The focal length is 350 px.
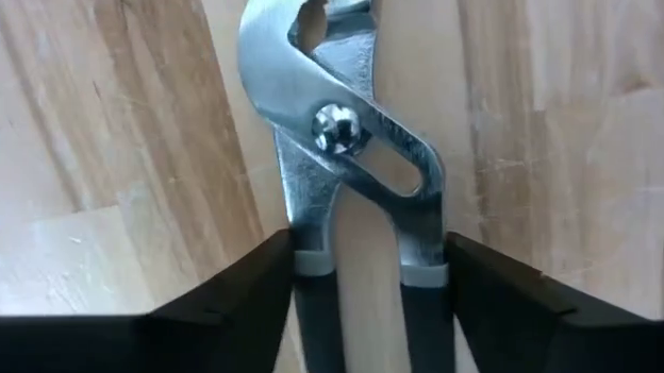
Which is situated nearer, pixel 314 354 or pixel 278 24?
pixel 278 24

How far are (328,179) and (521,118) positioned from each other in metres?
0.058

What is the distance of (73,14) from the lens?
96 millimetres

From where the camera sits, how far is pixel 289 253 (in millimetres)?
94

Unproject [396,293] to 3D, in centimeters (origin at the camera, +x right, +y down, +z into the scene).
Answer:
(2.1, 3.5, 11.1)

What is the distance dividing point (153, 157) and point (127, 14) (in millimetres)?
40

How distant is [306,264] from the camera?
0.101m

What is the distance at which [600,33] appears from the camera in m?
0.092

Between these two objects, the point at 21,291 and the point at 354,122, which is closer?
the point at 354,122

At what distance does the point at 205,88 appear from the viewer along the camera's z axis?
0.326ft

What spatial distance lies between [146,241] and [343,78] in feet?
0.262

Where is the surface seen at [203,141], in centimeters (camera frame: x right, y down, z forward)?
(-3.8, -1.3, 10.3)

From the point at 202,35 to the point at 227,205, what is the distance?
49mm

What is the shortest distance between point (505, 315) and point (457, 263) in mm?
22

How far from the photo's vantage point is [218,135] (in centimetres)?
10.2

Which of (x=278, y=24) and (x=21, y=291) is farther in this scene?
(x=21, y=291)

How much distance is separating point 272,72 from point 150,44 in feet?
0.128

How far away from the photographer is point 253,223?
108 mm

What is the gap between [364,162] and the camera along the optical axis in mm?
95

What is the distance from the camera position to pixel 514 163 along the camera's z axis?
0.330 feet

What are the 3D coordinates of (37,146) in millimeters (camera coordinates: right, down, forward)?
(-89, -12, 104)
